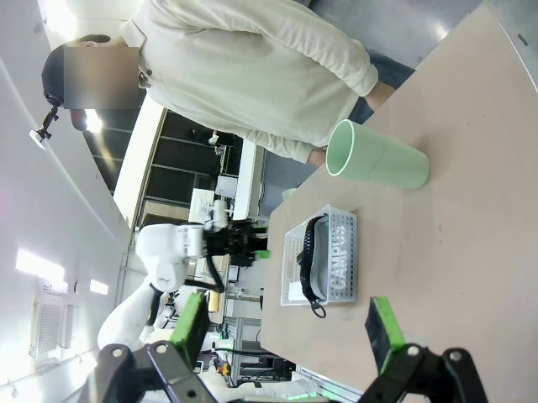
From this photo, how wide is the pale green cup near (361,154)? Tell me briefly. Maybe 7.0 centimetres.
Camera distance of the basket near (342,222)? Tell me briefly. Its depth is about 64.1 centimetres.
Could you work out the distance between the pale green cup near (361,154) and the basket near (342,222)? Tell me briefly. Around 25.5 centimetres, point to point.
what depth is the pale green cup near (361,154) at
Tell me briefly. Close to 41.0 centimetres.
